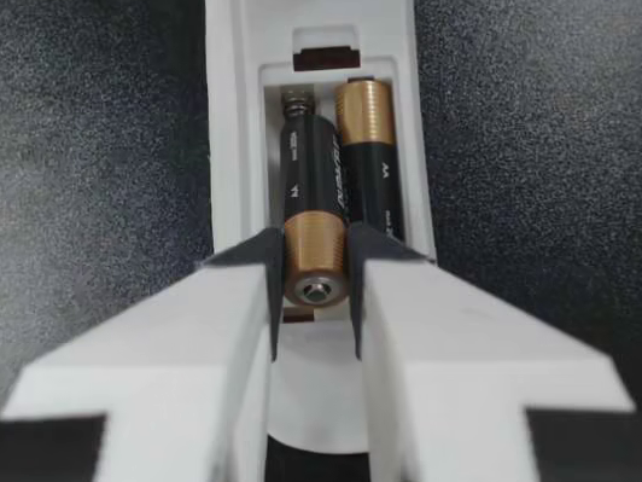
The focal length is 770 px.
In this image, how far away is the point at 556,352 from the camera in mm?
70

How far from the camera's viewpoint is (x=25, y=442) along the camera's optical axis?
59 millimetres

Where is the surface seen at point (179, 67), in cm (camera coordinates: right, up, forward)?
(-3.8, 4.7, 20.8)

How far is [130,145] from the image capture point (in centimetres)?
20.2

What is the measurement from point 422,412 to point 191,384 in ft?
0.07

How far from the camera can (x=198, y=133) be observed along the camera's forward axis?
0.668 feet

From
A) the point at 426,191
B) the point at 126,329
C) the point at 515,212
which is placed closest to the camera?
the point at 126,329

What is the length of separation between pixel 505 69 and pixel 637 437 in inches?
6.42

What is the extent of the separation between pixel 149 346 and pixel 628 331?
0.15 m

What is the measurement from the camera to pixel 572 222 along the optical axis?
0.20 metres

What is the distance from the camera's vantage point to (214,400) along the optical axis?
0.06m

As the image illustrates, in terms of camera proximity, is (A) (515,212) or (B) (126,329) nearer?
(B) (126,329)

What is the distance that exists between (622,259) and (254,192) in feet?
0.31

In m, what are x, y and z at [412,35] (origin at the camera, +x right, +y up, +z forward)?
(0.022, 0.049, 0.186)

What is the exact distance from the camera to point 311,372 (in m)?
0.17

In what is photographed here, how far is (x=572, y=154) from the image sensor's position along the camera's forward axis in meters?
0.20

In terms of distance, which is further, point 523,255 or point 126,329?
point 523,255

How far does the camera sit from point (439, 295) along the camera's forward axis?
8.9 cm

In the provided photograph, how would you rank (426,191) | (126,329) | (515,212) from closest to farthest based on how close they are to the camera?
(126,329) → (426,191) → (515,212)

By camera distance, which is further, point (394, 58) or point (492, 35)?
point (492, 35)

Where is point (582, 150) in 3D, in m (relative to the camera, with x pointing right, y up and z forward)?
(0.068, 0.024, 0.204)

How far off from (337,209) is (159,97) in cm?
8.1
